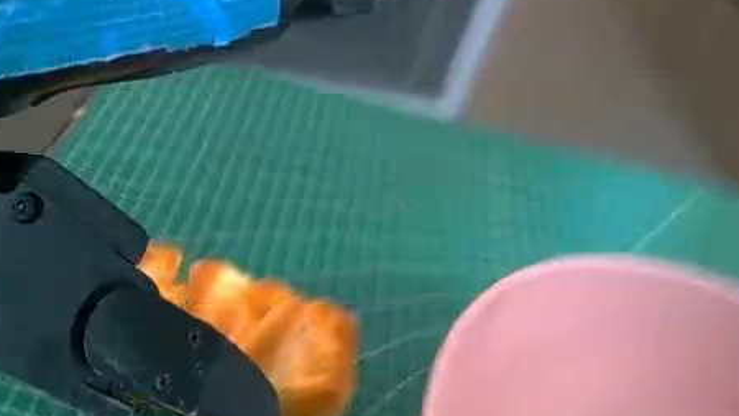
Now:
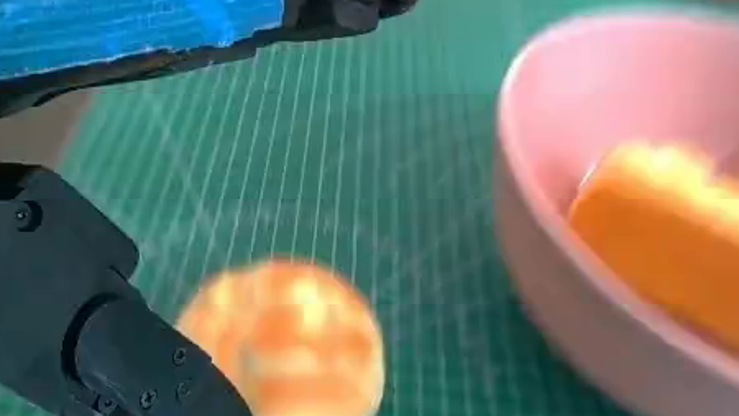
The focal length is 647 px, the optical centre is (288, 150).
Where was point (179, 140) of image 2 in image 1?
hidden
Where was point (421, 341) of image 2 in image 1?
out of view
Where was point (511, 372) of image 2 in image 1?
out of view
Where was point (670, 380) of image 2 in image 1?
out of view
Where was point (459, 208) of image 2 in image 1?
out of view
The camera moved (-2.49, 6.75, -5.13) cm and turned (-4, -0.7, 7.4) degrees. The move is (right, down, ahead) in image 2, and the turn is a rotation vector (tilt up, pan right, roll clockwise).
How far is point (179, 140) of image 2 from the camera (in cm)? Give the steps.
In image 1: hidden, so can't triangulate
Depth by eye ≈ 33.9 cm
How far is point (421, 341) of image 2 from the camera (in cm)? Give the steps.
In image 1: out of view, so can't triangulate
Depth by eye ≈ 26.7 cm
